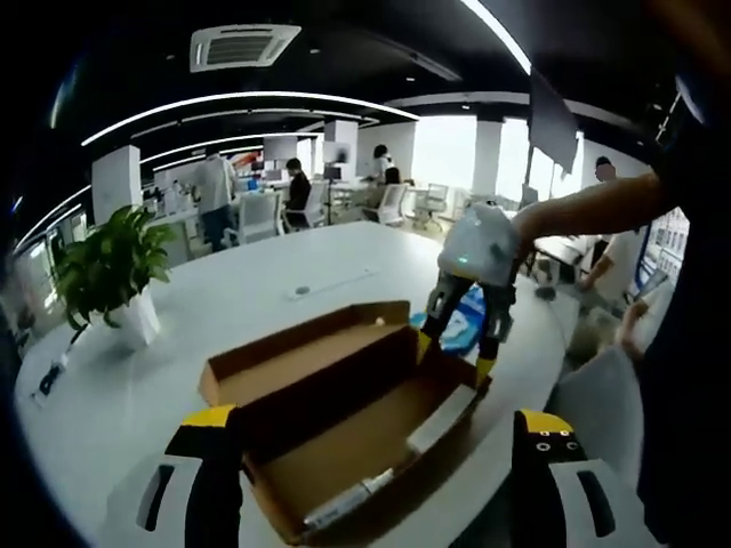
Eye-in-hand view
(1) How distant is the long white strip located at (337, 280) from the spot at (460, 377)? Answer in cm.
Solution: 47.1cm.
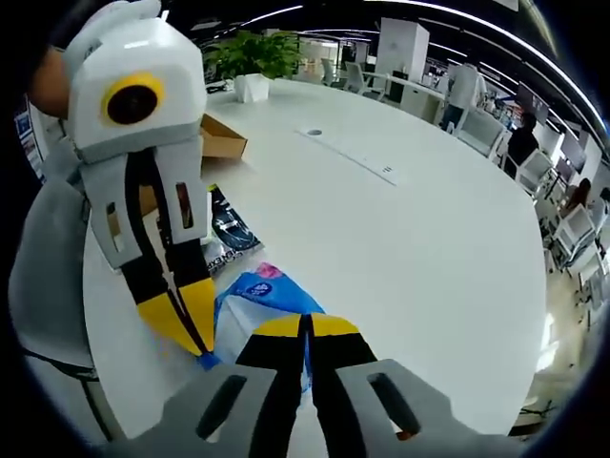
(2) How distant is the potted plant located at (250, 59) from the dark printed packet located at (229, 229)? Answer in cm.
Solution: 68.8cm.
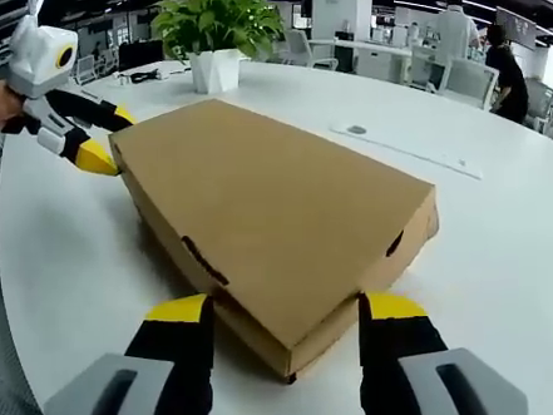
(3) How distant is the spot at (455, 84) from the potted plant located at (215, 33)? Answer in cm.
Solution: 187.8cm.
